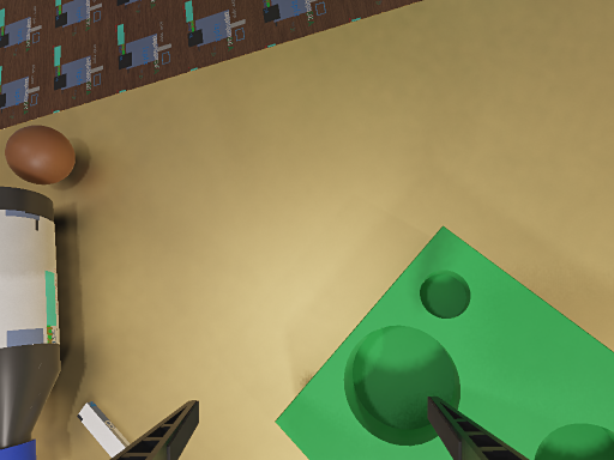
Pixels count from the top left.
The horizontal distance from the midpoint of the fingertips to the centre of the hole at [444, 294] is 0.064m.
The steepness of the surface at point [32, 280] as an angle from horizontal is 81°.
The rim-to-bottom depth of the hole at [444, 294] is 0.016m.
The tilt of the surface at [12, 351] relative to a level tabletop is 58°.
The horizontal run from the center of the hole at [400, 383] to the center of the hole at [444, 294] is 0.043m.
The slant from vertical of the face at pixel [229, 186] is 90°.
